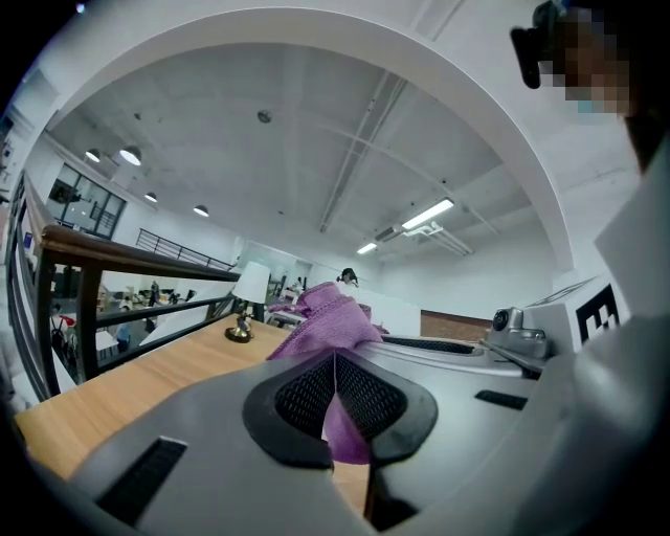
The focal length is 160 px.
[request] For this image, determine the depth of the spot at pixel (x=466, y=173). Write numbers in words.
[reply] one hundred eighty-five centimetres
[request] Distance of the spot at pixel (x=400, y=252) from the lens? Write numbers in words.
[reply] five hundred thirty-six centimetres
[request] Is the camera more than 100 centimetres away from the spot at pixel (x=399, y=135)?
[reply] yes
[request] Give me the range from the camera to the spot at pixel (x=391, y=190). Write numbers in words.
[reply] two hundred ninety-nine centimetres
